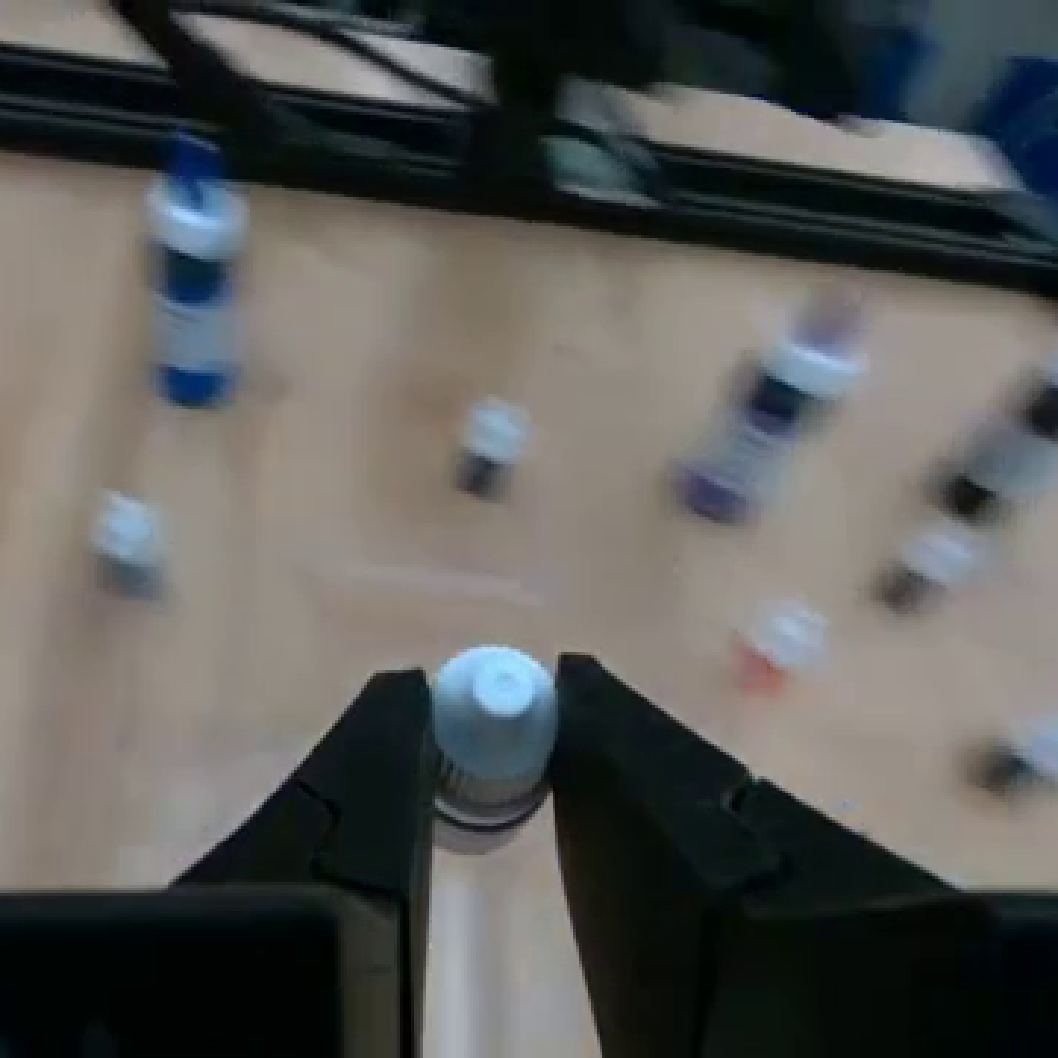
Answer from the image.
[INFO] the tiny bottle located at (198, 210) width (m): 0.03
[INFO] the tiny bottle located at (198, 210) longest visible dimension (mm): 110
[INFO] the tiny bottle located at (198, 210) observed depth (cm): 35
